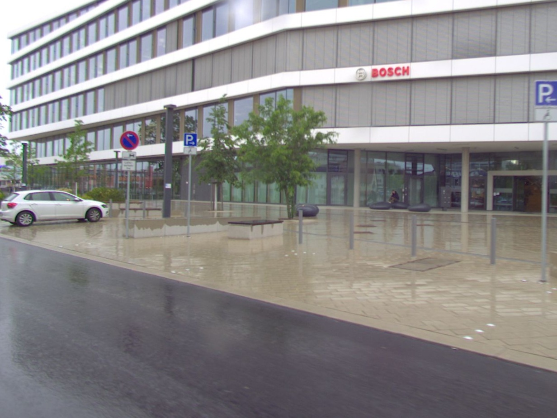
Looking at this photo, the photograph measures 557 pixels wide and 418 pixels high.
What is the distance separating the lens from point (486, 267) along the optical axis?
8385 millimetres

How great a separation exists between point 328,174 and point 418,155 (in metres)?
8.17

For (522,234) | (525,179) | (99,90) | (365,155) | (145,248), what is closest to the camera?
(145,248)

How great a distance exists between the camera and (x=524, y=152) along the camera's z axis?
31.9 metres

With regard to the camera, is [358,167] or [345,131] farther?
[358,167]

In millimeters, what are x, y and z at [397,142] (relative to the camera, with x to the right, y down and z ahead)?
(8090, -4348, 29756)

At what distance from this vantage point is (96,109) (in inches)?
2261

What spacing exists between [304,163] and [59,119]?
55146 millimetres

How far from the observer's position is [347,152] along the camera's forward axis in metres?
35.7

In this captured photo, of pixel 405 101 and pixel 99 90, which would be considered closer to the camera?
pixel 405 101

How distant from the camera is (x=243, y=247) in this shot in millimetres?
13675

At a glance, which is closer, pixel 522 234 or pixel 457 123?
pixel 522 234

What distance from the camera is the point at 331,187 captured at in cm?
3565

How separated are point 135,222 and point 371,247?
627 inches

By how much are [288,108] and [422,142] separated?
1222cm

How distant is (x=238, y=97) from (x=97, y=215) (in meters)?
19.3

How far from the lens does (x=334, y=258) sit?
9724 mm

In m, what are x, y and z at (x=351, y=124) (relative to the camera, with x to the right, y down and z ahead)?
(5.24, -5.85, 31.55)

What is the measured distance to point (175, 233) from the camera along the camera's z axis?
1525 centimetres

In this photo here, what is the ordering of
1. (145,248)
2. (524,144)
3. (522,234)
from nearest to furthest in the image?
(145,248) < (522,234) < (524,144)

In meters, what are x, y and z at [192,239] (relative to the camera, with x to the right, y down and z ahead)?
(-2.75, 0.97, 15.15)

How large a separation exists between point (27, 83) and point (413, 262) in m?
79.2

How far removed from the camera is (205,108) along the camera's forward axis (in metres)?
42.4
